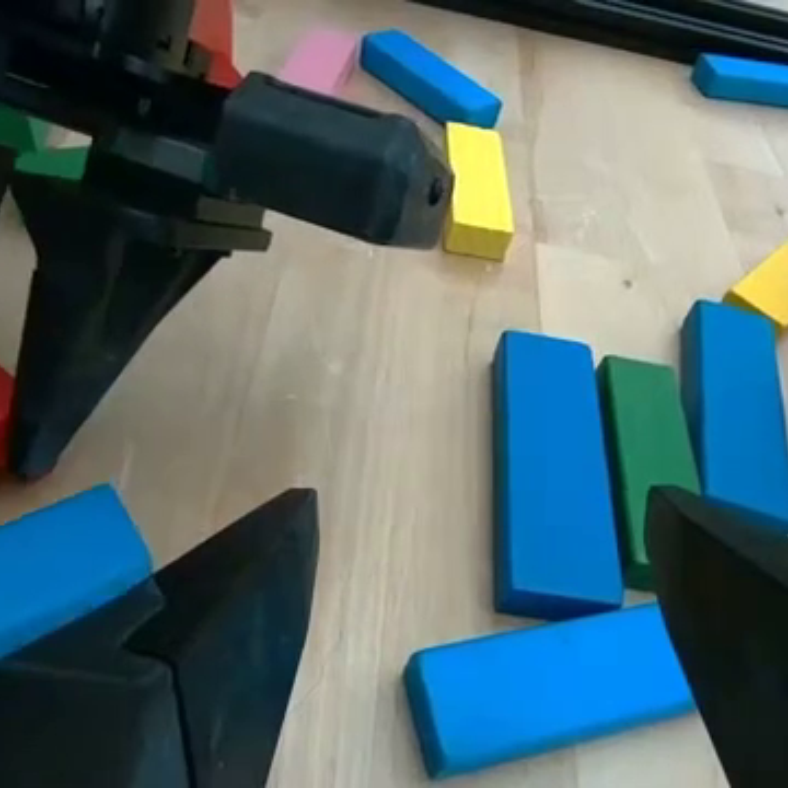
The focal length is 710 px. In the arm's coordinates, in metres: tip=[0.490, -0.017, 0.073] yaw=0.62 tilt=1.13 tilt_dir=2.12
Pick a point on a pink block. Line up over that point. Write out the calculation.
Pink block: pixel (316, 68)
Going straight down, the gripper lands at: (413, 679)
Gap right in the picture ≈ -0.047 m
Gap up in the picture ≈ 0.259 m
Picture right, in the arm's axes = (cos(yaw), sin(yaw)) = (cos(0.62), sin(0.62)) = (0.814, 0.581)
Picture up, in the arm's axes = (-sin(yaw), cos(yaw)) = (-0.581, 0.814)
Move = gap right × picture right + gap up × picture up = -0.047 × (0.814, 0.581) + 0.259 × (-0.581, 0.814) = (-0.189, 0.184) m
New position = tip + move = (0.490, -0.017) + (-0.189, 0.184) = (0.301, 0.167) m
Distance to move = √((-0.189)² + 0.184²) = 0.264 m
Lined up before the move (within 0.02 m)? 0.264 ≥ 0.02, so no
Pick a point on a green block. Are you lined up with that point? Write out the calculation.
Green block: pixel (642, 412)
Going straight down, the gripper lands at: (413, 679)
Gap right in the picture ≈ 0.070 m
Gap up in the picture ≈ 0.084 m
Picture right, in the arm's axes = (cos(yaw), sin(yaw)) = (cos(0.62), sin(0.62)) = (0.814, 0.581)
Picture up, in the arm's axes = (-sin(yaw), cos(yaw)) = (-0.581, 0.814)
Move = gap right × picture right + gap up × picture up = 0.070 × (0.814, 0.581) + 0.084 × (-0.581, 0.814) = (0.008, 0.109) m
New position = tip + move = (0.490, -0.017) + (0.008, 0.109) = (0.498, 0.092) m
Distance to move = √(0.008² + 0.109²) = 0.109 m
Lined up (within 0.02 m)? 0.109 ≥ 0.02, so no
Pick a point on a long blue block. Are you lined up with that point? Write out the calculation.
Long blue block: pixel (554, 522)
Going straight down, the gripper lands at: (413, 679)
Gap right in the picture ≈ 0.037 m
Gap up in the picture ≈ 0.043 m
Picture right, in the arm's axes = (cos(yaw), sin(yaw)) = (cos(0.62), sin(0.62)) = (0.814, 0.581)
Picture up, in the arm's axes = (-sin(yaw), cos(yaw)) = (-0.581, 0.814)
Move = gap right × picture right + gap up × picture up = 0.037 × (0.814, 0.581) + 0.043 × (-0.581, 0.814) = (0.005, 0.056) m
New position = tip + move = (0.490, -0.017) + (0.005, 0.056) = (0.495, 0.039) m
Distance to move = √(0.005² + 0.056²) = 0.056 m
Lined up (within 0.02 m)? 0.056 ≥ 0.02, so no
